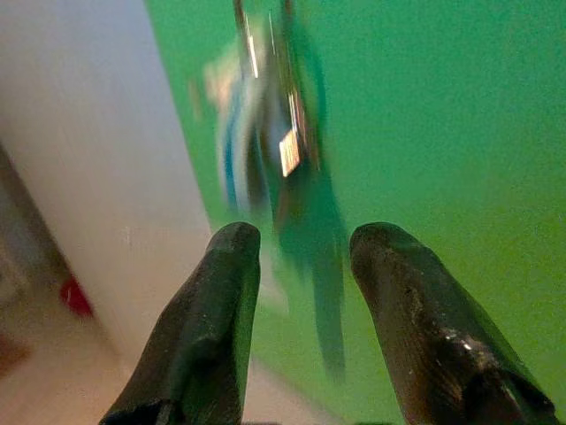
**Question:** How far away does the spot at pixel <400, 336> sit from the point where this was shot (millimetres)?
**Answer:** 73 mm.

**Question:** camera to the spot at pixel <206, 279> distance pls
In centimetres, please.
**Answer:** 7.2 cm.

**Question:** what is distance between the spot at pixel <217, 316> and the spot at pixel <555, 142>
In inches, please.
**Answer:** 3.3 in.

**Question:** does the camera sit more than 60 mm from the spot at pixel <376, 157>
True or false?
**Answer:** True.

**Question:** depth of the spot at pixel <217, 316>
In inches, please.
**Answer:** 2.5 in.

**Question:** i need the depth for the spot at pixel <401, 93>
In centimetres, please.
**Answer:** 9.7 cm.

